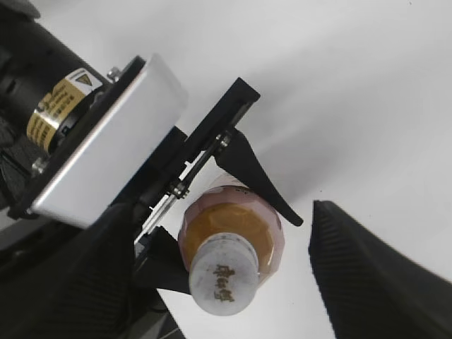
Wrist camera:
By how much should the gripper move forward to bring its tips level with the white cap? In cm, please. 1.9cm
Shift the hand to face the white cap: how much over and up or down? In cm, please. right: 0.0cm and down: 3.3cm
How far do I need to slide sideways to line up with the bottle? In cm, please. right: 0.4cm
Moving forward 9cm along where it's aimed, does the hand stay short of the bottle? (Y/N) N
